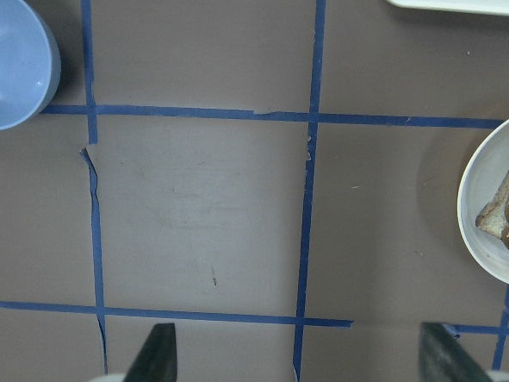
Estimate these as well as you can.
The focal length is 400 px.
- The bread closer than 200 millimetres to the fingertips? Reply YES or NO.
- NO.
